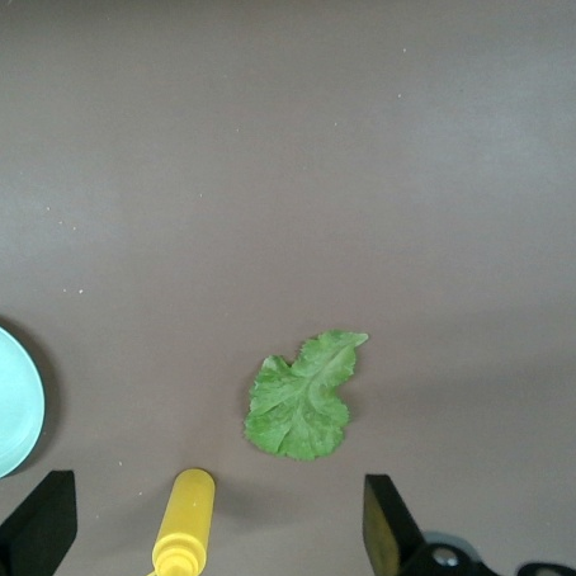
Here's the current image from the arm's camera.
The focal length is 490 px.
Q1. If the items were listed from top to bottom as they appear in the image, would the green lettuce leaf come after the yellow squeeze bottle located at x=182, y=544?
A1. no

Q2. If a wiper moved rightward across the whole photo, which would it pass later, the yellow squeeze bottle located at x=182, y=544 or the green lettuce leaf?
A2. the green lettuce leaf

Q3. Which is safer from a crop that removes the bottom part of the photo, the green lettuce leaf or the yellow squeeze bottle located at x=182, y=544?
A3. the green lettuce leaf

Q4. Sweeping your eyes across the image from left to right, which do you reach first, the yellow squeeze bottle located at x=182, y=544 or the green lettuce leaf?
A4. the yellow squeeze bottle

